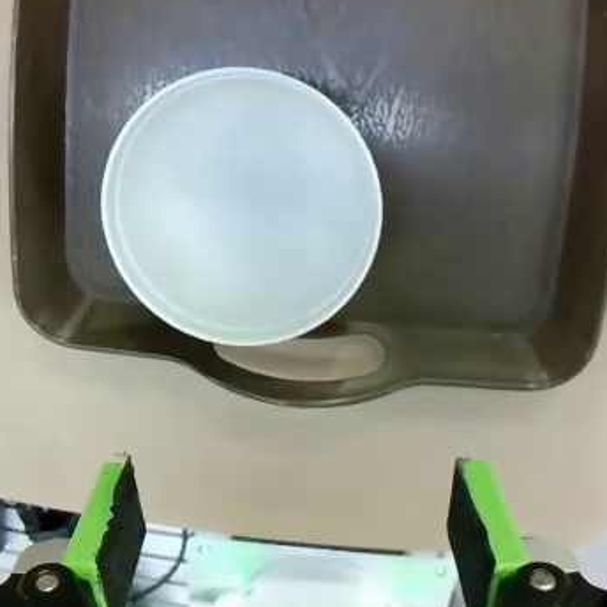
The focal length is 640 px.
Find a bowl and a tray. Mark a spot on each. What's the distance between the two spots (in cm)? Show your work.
Bowl: pixel (240, 186), depth ≈ 29.0 cm
Tray: pixel (468, 25), depth ≈ 27.1 cm
Offset across the image ≈ 13.0 cm
Depth offset = 29.0 - 27.1 = 1.9 cm
Distance = sqrt(offset across the image^2 + depth offset^2) = sqrt(13.0^2 + 1.9^2) = 13.1 cm
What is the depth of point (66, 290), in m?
0.319
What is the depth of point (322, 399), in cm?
29.5
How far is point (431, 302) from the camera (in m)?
0.314
